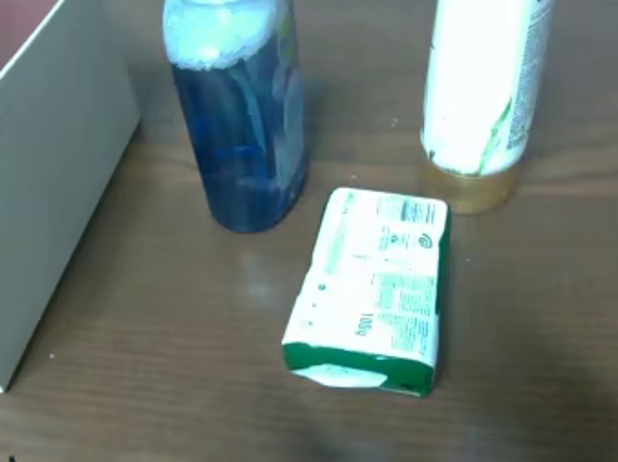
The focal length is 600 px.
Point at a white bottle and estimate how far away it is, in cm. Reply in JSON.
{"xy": [487, 61], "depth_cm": 22.8}
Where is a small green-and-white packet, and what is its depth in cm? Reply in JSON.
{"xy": [372, 287], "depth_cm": 22.9}
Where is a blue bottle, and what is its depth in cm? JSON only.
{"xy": [240, 115], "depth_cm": 23.9}
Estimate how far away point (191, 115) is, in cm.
24.4
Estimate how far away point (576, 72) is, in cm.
35.1
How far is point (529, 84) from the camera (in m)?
0.240
